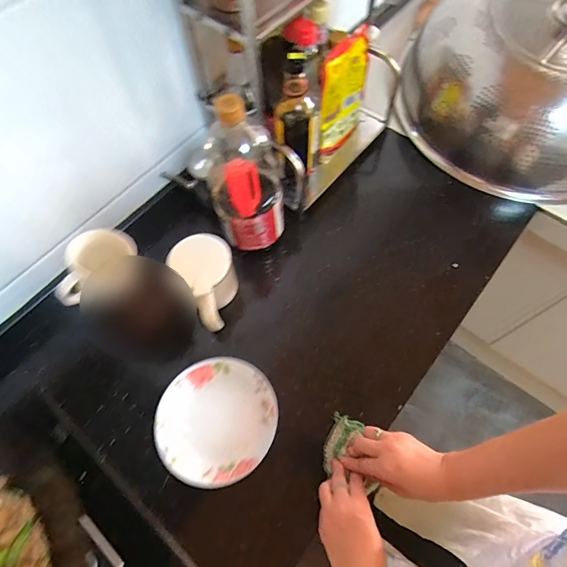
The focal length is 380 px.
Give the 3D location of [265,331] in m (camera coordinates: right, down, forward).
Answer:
(-0.034, 0.088, 0.700)

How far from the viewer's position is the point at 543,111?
66.5cm

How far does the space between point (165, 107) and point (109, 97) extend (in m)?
0.106

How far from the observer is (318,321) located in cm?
68.9

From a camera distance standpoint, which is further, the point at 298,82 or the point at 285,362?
the point at 285,362

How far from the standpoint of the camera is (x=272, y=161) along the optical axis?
578 mm

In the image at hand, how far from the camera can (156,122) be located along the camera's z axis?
0.643 meters

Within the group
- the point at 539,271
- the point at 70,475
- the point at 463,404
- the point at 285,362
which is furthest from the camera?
the point at 463,404

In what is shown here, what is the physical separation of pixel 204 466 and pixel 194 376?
133mm

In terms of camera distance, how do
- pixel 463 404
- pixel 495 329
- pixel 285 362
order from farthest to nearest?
pixel 463 404 > pixel 495 329 > pixel 285 362

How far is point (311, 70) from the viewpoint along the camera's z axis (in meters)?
0.740

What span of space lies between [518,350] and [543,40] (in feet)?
2.754

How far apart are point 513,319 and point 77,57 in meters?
1.149

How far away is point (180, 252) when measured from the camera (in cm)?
59.7

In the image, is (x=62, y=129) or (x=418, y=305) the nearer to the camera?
(x=62, y=129)

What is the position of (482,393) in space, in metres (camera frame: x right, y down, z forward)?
(0.723, 0.398, 1.390)

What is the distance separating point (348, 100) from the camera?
2.456ft

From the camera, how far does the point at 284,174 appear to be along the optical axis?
729 millimetres

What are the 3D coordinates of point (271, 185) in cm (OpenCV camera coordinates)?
(-2.0, -16.4, 64.0)

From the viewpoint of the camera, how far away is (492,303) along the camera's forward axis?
41.57 inches

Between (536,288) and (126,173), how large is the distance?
37.32 inches

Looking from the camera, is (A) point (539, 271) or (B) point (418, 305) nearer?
(B) point (418, 305)

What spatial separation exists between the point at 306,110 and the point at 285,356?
418 millimetres
